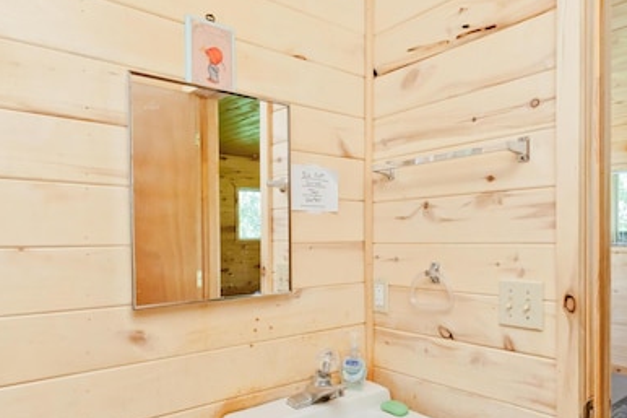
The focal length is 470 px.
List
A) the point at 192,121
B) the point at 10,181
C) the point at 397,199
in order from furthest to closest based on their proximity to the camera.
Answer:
the point at 397,199
the point at 192,121
the point at 10,181

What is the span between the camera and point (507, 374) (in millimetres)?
1134

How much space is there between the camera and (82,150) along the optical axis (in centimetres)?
108

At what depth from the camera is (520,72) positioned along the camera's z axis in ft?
3.83

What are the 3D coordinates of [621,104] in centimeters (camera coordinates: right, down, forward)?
(273, -91, 402)

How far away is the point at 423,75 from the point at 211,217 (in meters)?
0.75

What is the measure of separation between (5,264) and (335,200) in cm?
86

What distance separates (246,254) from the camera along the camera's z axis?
1.32 metres

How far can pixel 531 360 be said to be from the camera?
3.56ft

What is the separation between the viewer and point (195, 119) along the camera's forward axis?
49.1 inches

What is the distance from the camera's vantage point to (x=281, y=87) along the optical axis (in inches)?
54.8

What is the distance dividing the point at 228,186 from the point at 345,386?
2.22 ft

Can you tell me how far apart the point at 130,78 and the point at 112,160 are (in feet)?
0.64

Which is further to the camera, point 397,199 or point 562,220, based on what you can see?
point 397,199

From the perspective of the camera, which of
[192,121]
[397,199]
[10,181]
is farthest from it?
[397,199]

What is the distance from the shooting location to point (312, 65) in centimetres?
147

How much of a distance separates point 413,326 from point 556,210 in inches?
22.2

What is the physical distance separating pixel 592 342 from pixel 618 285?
13.2 ft

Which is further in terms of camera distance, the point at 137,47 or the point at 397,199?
the point at 397,199

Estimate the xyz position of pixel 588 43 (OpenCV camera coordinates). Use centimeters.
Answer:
(63, -37, 105)

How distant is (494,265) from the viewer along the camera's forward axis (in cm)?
119

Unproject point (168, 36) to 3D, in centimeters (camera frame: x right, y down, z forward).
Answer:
(-34, -41, 121)

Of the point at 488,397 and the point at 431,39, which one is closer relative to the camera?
the point at 488,397
